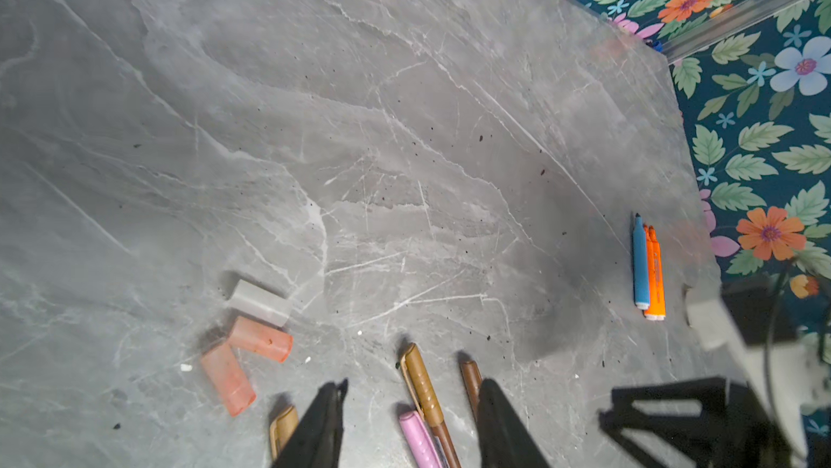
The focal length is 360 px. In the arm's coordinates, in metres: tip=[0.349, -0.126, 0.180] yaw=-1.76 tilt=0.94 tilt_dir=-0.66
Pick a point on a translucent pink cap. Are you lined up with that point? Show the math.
Translucent pink cap: at (417, 435)
Where the gripper would land if it went straight down: (266, 364)
Offset right in the image: about 0.107 m
Offset up in the image: about -0.048 m
Image right, in the arm's axes = (cos(yaw), sin(yaw)) = (cos(-1.76), sin(-1.76)) = (-0.188, -0.982)
Image up, in the arm's axes = (-sin(yaw), cos(yaw)) = (0.982, -0.188)
Move = offset right * image right + offset up * image up = 0.107 * (-0.188, -0.982) + (-0.048) * (0.982, -0.188) = (-0.067, -0.096) m
Target = tip + move = (0.349, -0.126) + (-0.067, -0.096) = (0.282, -0.222) m
Distance to move = sqrt((-0.067)^2 + (-0.096)^2) = 0.117 m
Lined up (within 0.02 m)? 0.117 >= 0.02, so no
